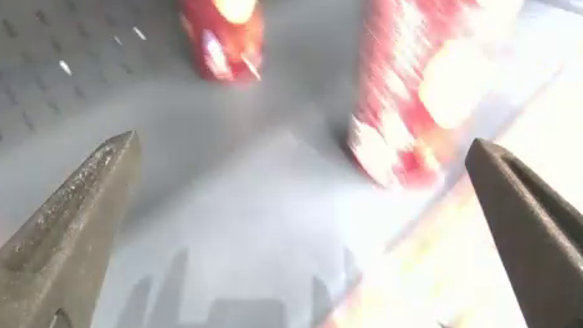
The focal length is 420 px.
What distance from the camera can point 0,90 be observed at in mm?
323

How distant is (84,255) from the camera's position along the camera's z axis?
0.284ft

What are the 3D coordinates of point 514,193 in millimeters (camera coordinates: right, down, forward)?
(54, 7, 104)

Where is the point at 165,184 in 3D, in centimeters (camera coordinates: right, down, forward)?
(-9.5, 1.5, 31.0)

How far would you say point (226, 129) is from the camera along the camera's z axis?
0.36m

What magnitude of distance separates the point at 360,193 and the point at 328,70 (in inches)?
6.15

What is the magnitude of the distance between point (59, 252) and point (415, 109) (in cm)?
20.1

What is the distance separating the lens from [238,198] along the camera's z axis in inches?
12.00

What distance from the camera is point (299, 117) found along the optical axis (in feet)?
1.21

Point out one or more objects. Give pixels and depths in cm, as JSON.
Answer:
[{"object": "back can", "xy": [217, 1], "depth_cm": 34.4}]

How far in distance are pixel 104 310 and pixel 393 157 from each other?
0.20 metres

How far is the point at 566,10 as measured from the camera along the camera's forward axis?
519 mm

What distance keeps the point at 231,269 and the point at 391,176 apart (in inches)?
4.91

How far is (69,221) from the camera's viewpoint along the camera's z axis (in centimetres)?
8.6

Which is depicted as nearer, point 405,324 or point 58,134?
point 405,324

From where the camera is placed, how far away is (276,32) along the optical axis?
46.2 centimetres

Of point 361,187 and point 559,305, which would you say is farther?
point 361,187
